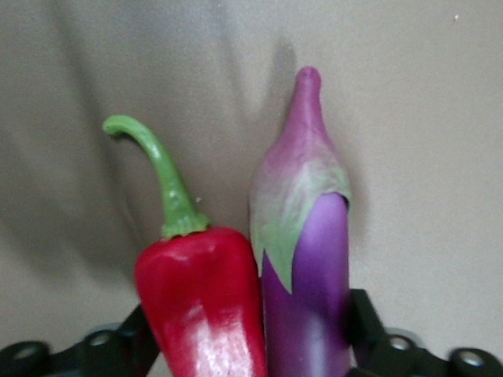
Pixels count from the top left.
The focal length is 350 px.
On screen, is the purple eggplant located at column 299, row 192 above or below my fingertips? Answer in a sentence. The purple eggplant located at column 299, row 192 appears above the fingertips in the image.
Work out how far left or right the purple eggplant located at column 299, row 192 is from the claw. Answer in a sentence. The side-to-side move that centers the gripper on the purple eggplant is 1.6 cm right.
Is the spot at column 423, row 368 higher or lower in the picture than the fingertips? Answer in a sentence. The spot at column 423, row 368 is lower in the picture.
